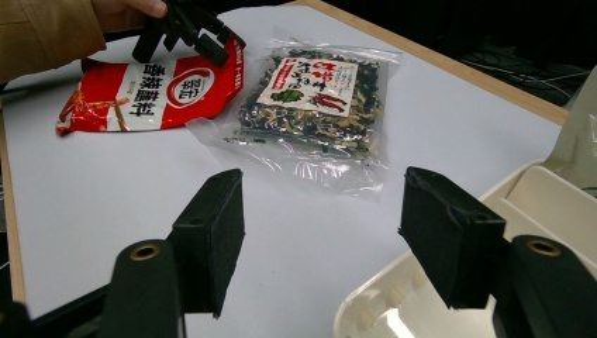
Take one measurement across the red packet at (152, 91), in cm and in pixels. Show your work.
Real span ~ 20.4 cm
Endpoints: (64, 108), (242, 74)
Span in the image = sqrt((242 - 64)**2 + (108 - 74)**2) = 181 px
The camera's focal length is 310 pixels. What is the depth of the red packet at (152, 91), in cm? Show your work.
Distance from the camera = focal length * real span / span in the image = 310 * 20.4 / 181 = 34.9 cm
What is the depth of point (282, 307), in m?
0.21
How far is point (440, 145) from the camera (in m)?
0.32
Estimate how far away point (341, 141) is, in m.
0.30
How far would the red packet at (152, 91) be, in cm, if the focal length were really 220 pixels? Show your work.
Distance from the camera = focal length * real span / span in the image = 220 * 20.4 / 181 = 24.8 cm
